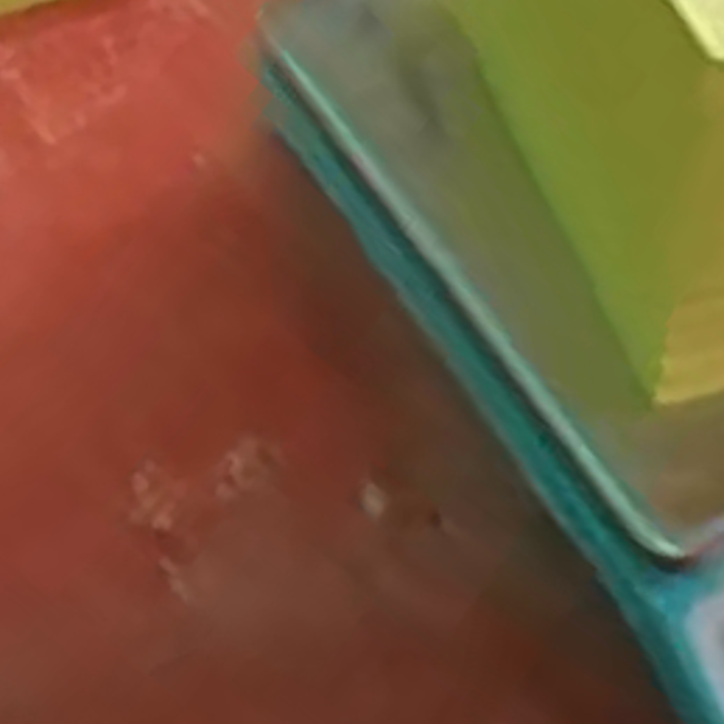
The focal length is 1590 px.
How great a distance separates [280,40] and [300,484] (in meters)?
0.143

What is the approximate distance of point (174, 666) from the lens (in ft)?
1.609

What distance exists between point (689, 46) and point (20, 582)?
27.3cm

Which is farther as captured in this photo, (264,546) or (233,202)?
(233,202)

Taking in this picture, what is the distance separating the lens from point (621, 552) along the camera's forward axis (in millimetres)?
413

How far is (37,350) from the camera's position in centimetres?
54.8

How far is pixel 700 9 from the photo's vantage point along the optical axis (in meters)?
0.336

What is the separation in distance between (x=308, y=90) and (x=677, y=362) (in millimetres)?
149

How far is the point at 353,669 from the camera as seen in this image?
0.495 m

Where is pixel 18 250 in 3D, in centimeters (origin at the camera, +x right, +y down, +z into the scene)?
(-12.2, -4.0, 57.3)

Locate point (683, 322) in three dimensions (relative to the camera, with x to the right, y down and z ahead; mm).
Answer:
(81, -10, 401)

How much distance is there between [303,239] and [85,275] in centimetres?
7.7

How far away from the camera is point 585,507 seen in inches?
16.53

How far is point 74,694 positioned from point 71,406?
98mm

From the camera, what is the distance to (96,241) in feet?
1.881

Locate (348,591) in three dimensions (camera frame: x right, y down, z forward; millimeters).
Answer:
(-4, 71, 508)

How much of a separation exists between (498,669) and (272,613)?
72 millimetres

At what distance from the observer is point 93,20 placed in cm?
63.2

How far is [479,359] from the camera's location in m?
0.444
